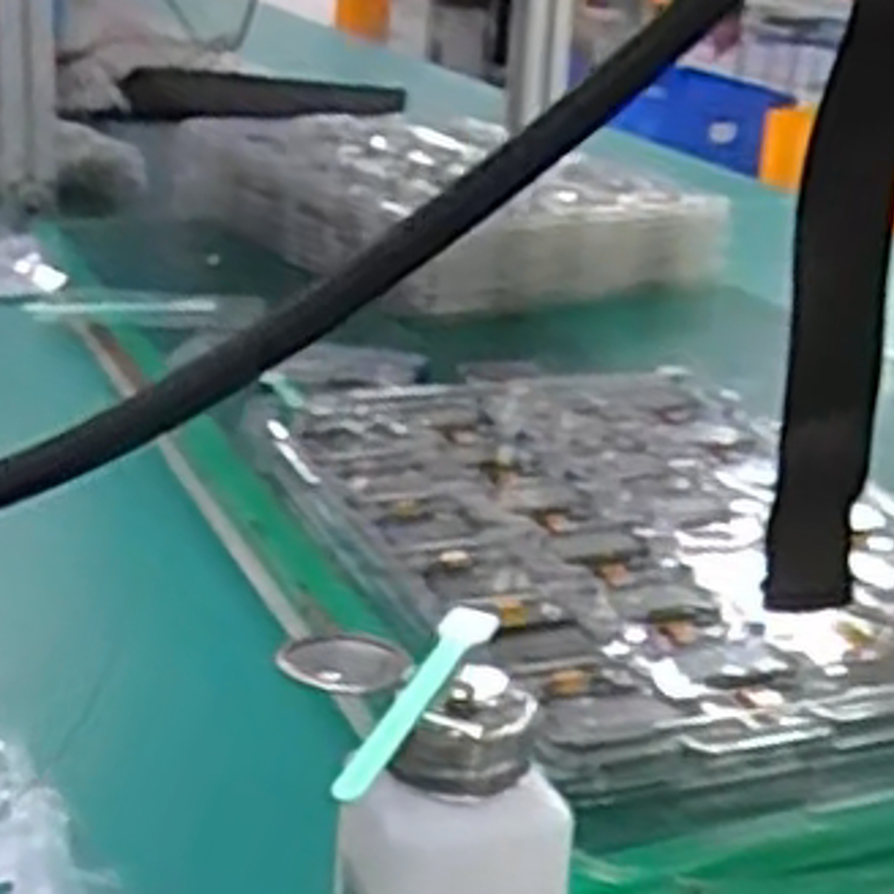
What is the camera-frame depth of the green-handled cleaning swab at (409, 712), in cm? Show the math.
Edges: (482, 611), (332, 797)
Actual size across the line of sight ≈ 6.3 cm
Size in pixels = √((482 − 332)² + (797 − 611)²) = 239 px
Focal length ≈ 1620 px
Depth = focal length × actual size / size in pixels = 1620 × 6.3 / 239 = 42.7 cm
